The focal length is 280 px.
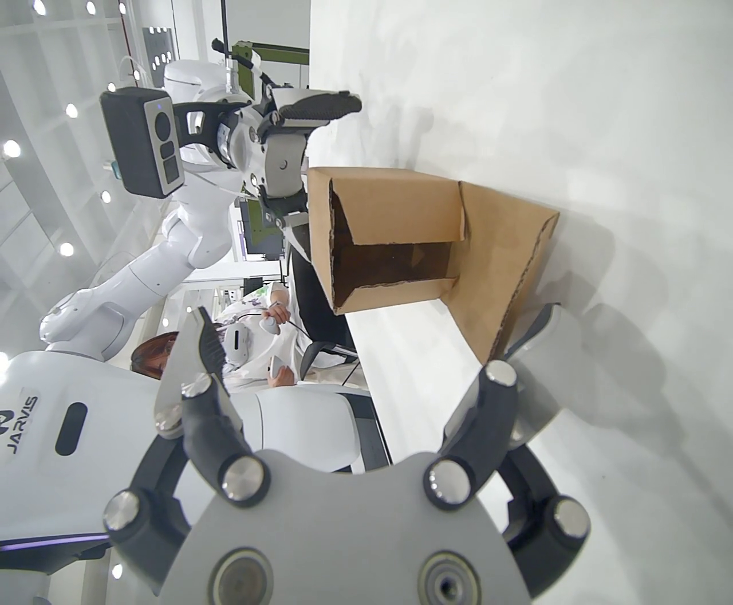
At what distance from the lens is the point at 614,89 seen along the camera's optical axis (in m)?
0.080

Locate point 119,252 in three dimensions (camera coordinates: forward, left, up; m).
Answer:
(5.012, 4.632, 0.631)

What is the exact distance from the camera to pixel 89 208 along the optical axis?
14.266 feet

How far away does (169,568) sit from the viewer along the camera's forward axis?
0.049 m

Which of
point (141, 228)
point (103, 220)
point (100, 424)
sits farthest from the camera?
point (141, 228)

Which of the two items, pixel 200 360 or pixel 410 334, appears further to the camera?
pixel 410 334

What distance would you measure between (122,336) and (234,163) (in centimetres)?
49.4

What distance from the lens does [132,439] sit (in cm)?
35.9

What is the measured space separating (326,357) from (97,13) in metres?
7.548

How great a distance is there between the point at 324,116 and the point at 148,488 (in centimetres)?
21.2

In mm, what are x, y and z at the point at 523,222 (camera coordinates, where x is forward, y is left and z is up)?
(113, -69, 27)

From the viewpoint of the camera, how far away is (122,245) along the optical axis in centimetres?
511.2

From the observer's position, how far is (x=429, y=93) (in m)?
0.178

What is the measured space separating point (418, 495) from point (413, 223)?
0.388 feet

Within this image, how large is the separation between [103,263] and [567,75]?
6530 millimetres

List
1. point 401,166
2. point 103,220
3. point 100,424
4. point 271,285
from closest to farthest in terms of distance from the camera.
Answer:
point 401,166
point 100,424
point 271,285
point 103,220

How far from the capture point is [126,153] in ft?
0.574

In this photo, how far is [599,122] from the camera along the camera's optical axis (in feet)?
0.282

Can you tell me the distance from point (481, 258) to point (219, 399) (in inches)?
5.11

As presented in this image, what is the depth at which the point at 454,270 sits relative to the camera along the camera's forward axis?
0.543ft

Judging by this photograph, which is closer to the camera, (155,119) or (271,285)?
(155,119)

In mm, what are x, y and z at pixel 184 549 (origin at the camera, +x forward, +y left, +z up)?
(44, 31, -47)

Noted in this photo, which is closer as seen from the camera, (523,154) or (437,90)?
(523,154)
